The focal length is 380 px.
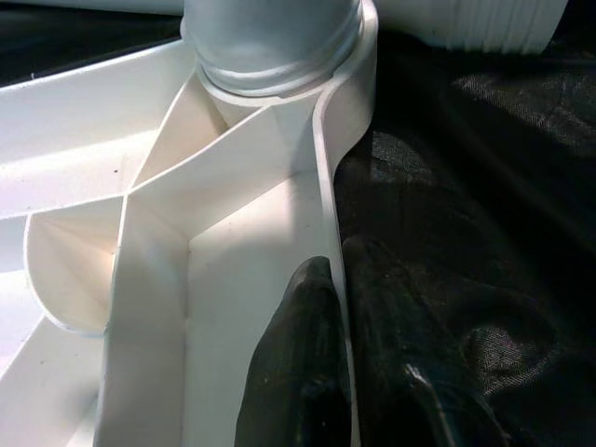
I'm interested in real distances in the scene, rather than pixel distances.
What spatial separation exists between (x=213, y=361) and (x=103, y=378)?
1.46 inches

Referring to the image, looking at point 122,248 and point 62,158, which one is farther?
point 62,158

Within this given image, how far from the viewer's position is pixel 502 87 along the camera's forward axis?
0.14m

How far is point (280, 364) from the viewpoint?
61 mm

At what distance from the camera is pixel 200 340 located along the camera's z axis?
135mm

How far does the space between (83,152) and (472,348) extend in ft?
0.66

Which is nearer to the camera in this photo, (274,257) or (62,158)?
(274,257)

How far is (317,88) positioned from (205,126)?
0.207ft

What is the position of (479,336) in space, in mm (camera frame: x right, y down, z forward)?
(50, 32, 106)

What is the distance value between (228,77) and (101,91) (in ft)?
0.30

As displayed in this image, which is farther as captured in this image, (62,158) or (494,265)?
(62,158)

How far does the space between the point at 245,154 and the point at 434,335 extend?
91 mm

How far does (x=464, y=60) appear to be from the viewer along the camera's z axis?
143 millimetres

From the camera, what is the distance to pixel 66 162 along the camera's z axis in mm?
197

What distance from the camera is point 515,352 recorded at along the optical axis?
0.336 feet

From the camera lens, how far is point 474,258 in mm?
116

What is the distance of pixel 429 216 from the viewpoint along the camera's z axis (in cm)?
12.6

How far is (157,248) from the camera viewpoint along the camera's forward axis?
0.14 meters

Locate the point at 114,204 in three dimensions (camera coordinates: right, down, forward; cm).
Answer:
(-6.8, -0.7, 13.5)

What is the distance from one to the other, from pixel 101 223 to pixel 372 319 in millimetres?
119

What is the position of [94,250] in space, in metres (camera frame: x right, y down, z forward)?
(-0.083, 0.011, 0.150)
